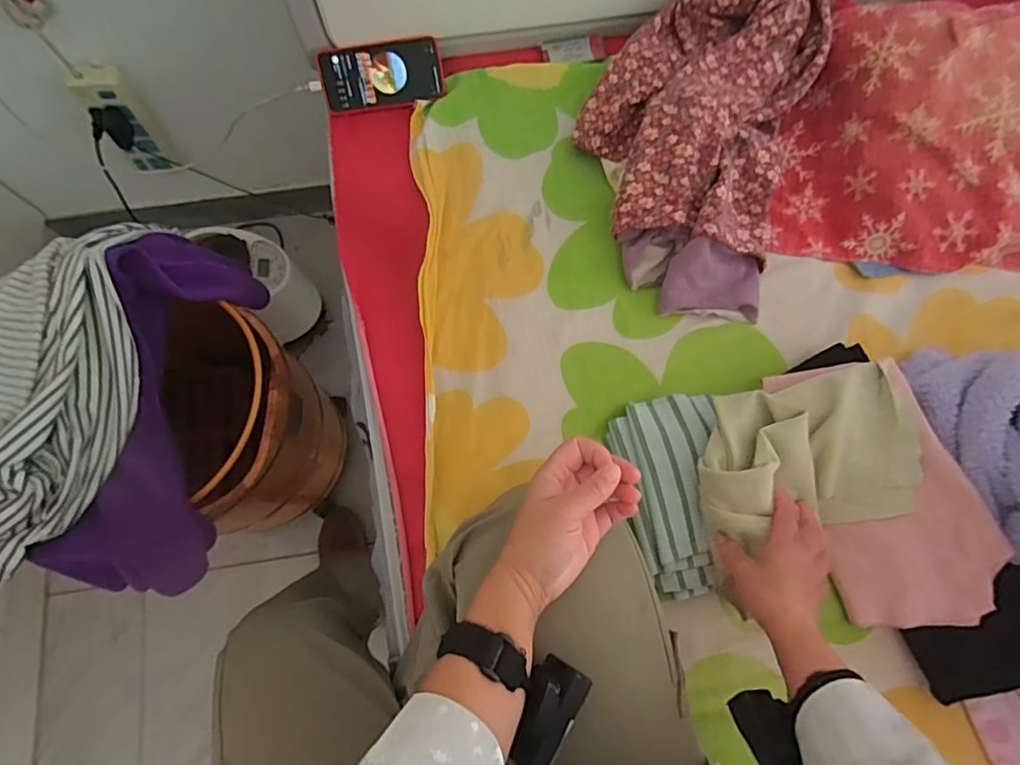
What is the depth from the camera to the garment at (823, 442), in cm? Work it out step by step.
Edge pixels: (698, 473), (918, 433)
Physical size across the view: about 22.4 cm
Size in the image = sqrt((918 - 698)^2 + (473 - 433)^2) = 224 px
Focal length: about 550 px
Distance from the camera = focal length * physical size / size in the image = 550 * 22.4 / 224 = 55.0 cm
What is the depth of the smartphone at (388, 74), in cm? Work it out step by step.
Edge pixels: (321, 83), (442, 66)
Physical size across the view: about 15.7 cm
Size in the image = sqrt((442 - 321)^2 + (83 - 66)^2) = 122 px
Distance from the camera = focal length * physical size / size in the image = 550 * 15.7 / 122 = 70.8 cm
